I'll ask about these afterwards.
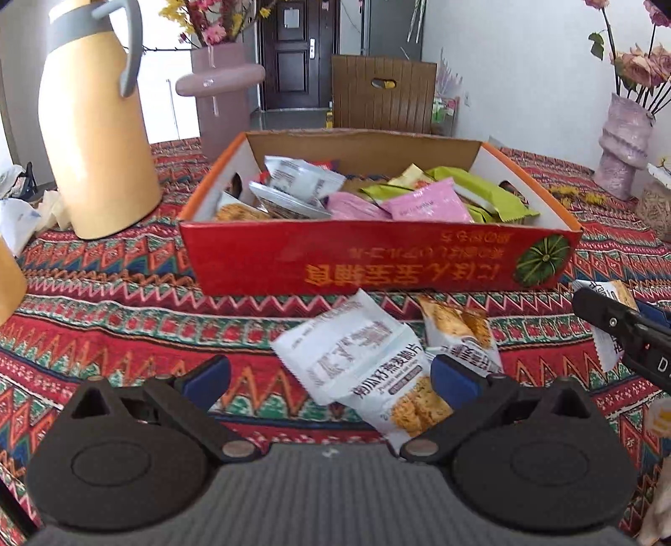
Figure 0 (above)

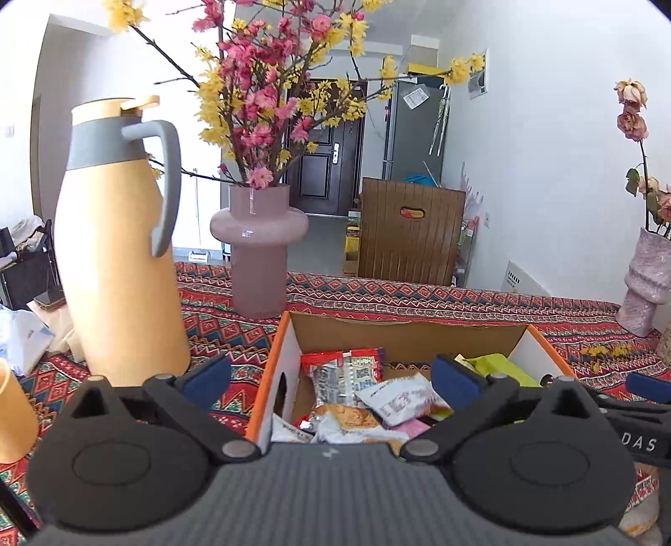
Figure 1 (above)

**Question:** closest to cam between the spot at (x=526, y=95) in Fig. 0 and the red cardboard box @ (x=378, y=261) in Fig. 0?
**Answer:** The red cardboard box @ (x=378, y=261) in Fig. 0.

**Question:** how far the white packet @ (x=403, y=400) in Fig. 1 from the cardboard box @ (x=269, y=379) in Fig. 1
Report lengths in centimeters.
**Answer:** ~12.1 centimetres.

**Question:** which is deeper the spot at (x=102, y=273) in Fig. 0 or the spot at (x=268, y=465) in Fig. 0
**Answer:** The spot at (x=102, y=273) in Fig. 0.

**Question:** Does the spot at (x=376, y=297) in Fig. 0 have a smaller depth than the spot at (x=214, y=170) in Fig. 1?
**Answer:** Yes.

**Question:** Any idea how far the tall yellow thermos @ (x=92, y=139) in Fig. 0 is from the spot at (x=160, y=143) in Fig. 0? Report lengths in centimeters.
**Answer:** ~43.7 centimetres.

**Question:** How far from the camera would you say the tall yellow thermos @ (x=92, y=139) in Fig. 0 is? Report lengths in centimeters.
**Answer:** ~24.1 centimetres.

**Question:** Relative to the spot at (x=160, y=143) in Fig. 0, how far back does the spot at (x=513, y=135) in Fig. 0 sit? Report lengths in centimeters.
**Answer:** ~52.6 centimetres.

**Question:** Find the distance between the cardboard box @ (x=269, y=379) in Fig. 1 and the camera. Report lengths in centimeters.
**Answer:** ~25.4 centimetres.

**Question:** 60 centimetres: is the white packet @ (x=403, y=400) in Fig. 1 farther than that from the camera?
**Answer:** No.

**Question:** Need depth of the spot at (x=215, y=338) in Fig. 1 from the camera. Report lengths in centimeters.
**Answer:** ~41.0 centimetres.

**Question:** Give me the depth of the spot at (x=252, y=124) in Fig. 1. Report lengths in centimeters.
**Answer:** ~32.3 centimetres.

